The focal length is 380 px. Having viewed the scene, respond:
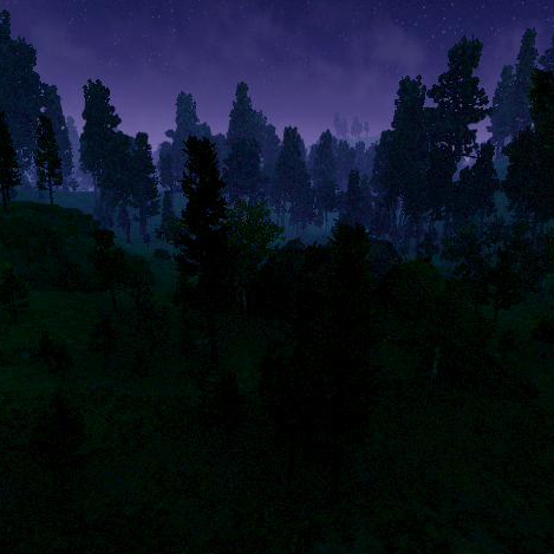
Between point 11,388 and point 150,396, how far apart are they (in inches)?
448

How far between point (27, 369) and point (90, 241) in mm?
42741

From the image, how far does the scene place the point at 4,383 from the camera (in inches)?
1337

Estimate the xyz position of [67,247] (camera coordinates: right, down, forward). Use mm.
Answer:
(-32504, -4273, 61268)

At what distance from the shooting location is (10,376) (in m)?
35.6

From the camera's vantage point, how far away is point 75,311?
50686mm

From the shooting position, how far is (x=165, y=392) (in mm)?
37919

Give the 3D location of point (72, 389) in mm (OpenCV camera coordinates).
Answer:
(-18201, 10227, 34173)

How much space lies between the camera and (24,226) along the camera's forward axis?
56.4 metres

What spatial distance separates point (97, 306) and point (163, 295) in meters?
12.9

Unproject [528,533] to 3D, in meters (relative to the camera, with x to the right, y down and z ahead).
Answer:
(11.68, 11.91, 16.19)

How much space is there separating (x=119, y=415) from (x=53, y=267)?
35.2 m

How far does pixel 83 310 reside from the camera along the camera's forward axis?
51.7m

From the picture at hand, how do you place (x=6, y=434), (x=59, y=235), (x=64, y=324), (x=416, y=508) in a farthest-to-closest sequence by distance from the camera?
(x=59, y=235) > (x=64, y=324) > (x=6, y=434) > (x=416, y=508)

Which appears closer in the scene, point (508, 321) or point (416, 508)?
point (416, 508)

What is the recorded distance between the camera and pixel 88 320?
49.6 meters

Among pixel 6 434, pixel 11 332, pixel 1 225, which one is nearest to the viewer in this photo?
pixel 6 434

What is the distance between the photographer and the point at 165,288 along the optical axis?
228 feet

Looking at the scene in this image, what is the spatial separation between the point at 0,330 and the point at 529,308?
78.2 m

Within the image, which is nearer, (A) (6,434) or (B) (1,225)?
(A) (6,434)

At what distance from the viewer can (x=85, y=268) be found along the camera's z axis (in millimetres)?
60938

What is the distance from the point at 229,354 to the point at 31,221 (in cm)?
3604

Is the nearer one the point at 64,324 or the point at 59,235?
the point at 64,324
